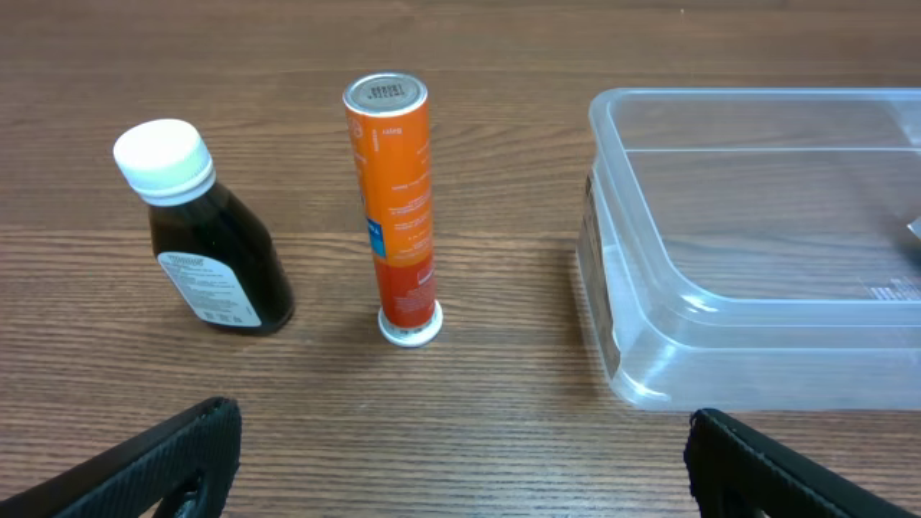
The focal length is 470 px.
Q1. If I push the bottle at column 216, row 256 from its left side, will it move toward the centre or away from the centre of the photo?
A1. toward the centre

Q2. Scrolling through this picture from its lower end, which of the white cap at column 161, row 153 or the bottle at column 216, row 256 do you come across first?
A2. the bottle

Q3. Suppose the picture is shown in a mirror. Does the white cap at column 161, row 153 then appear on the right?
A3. yes

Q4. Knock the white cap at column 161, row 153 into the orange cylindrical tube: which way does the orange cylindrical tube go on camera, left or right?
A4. right

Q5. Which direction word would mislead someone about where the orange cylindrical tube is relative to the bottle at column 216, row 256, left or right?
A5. left

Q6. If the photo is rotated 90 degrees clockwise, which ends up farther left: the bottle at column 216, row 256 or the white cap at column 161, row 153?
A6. the bottle

